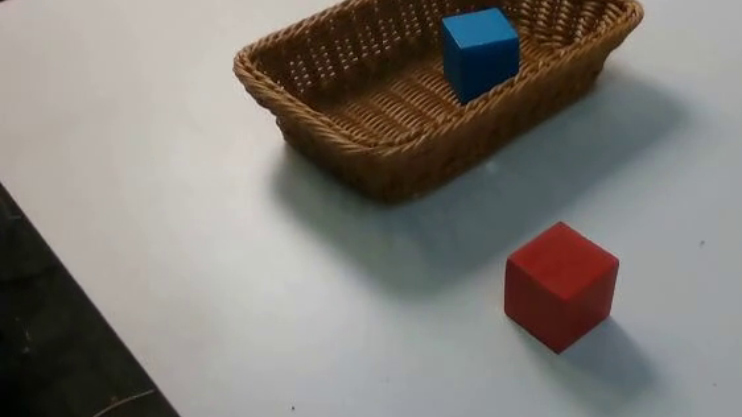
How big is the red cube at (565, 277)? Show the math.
Real size: about 6.6 cm
Endpoints: (525, 329), (592, 243)
Apparent size = sqrt((592 - 525)^2 + (329 - 243)^2) = 109 px
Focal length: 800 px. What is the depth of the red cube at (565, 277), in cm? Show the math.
Depth = focal length * real size / apparent size = 800 * 6.6 / 109 = 48.4 cm
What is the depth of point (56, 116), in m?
0.698
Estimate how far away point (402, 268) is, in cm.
55.3
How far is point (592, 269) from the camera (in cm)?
47.1
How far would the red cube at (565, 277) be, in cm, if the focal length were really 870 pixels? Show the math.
Depth = focal length * real size / apparent size = 870 * 6.6 / 109 = 52.7 cm
